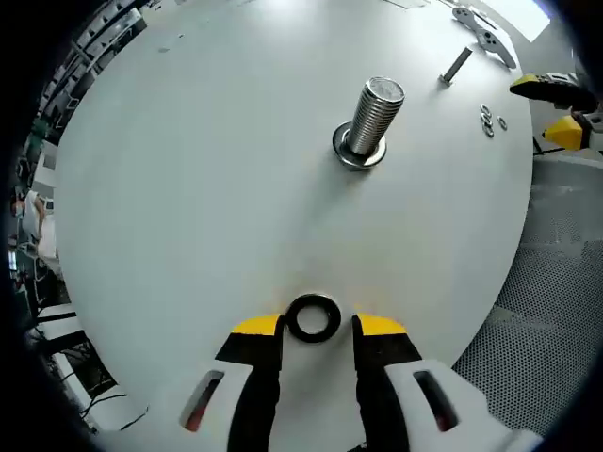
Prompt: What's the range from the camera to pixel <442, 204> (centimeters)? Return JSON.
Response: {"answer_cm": 13.1}

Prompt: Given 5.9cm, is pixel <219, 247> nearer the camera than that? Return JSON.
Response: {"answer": false}

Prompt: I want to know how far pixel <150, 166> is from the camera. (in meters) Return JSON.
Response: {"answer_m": 0.135}

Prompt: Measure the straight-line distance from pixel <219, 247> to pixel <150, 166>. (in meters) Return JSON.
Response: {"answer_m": 0.116}

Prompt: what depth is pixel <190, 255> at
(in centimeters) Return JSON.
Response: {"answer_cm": 12.7}

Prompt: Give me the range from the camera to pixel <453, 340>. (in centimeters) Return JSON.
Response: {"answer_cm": 12.1}

